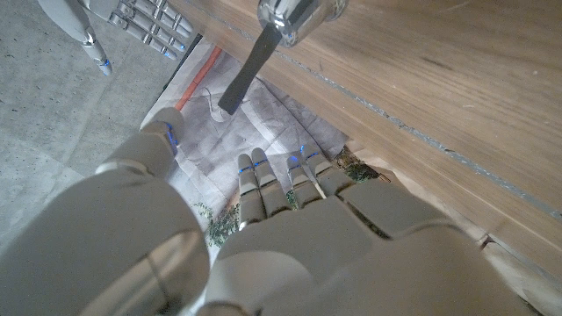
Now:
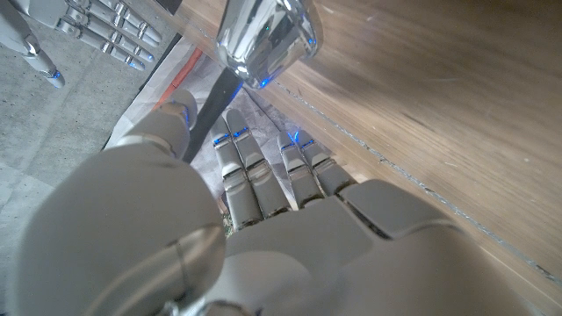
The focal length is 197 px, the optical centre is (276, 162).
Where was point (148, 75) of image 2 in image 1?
[172, 74]
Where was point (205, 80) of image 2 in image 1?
[224, 76]
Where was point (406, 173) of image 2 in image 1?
[425, 136]
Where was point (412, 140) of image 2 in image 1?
[431, 89]
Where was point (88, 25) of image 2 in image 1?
[133, 18]
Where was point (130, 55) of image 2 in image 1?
[165, 46]
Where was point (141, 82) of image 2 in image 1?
[165, 81]
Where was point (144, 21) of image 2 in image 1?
[179, 13]
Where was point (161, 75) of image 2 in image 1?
[183, 73]
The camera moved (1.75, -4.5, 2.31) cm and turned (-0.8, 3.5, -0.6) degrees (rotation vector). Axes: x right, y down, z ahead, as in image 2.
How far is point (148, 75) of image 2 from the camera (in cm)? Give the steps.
Match in image 1: (172, 74)
Lens distortion: small, but non-square pixels can throw off triangulation
Depth ≈ 83.1 cm
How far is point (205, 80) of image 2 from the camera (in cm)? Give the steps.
Match in image 1: (224, 76)
Lens distortion: small, but non-square pixels can throw off triangulation
Depth ≈ 72.7 cm
